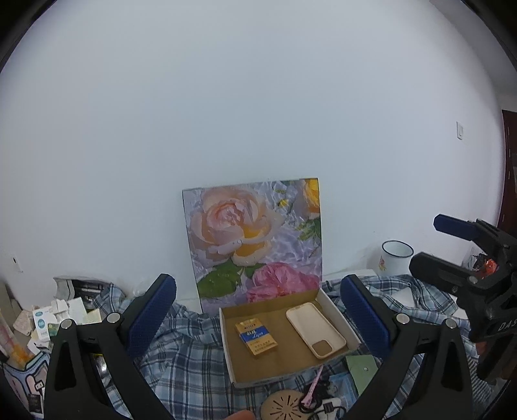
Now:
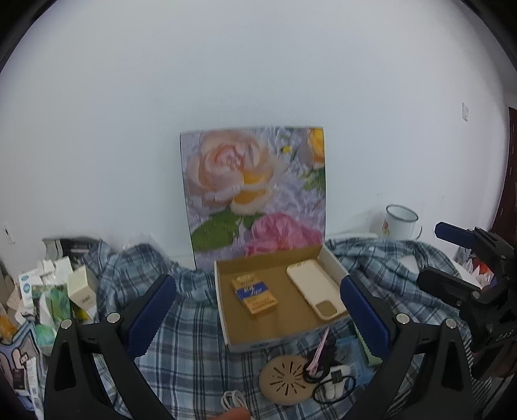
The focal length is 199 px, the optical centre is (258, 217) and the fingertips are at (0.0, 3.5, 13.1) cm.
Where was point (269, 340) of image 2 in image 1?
[270, 377]
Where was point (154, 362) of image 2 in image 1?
[168, 395]
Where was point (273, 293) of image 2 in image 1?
[273, 336]
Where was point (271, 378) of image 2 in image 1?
[271, 409]
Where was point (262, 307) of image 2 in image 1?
[263, 348]
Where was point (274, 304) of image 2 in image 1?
[274, 346]
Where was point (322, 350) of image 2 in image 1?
[316, 384]
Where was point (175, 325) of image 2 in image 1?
[185, 365]
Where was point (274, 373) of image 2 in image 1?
[274, 405]
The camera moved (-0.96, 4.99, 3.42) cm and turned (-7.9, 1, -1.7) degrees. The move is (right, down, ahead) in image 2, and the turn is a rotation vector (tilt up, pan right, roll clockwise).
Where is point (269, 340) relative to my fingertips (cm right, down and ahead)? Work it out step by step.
Same point in image 1: (270, 377)
Lens distortion: too large to triangulate
Depth ≈ 23.7 cm
Right of the camera ≈ 1.5 cm
Down from the camera ≈ 16.8 cm
From the fingertips = (right, down, depth) − fingertips = (1.5, 16.8, 23.7) − (0.0, 3.5, 13.1) = (1.5, 13.3, 10.6) cm
If I closed now, would that point be between the fingertips? no
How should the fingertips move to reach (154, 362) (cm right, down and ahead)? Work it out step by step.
Same point in image 1: (168, 395)
Lens distortion: too large to triangulate
Depth ≈ 21.0 cm
Right of the camera ≈ -15.7 cm
Down from the camera ≈ 21.8 cm
From the fingertips = (right, down, depth) − fingertips = (-15.7, 21.8, 21.0) − (0.0, 3.5, 13.1) = (-15.7, 18.3, 7.9) cm
If I closed now, would that point be between the fingertips? no
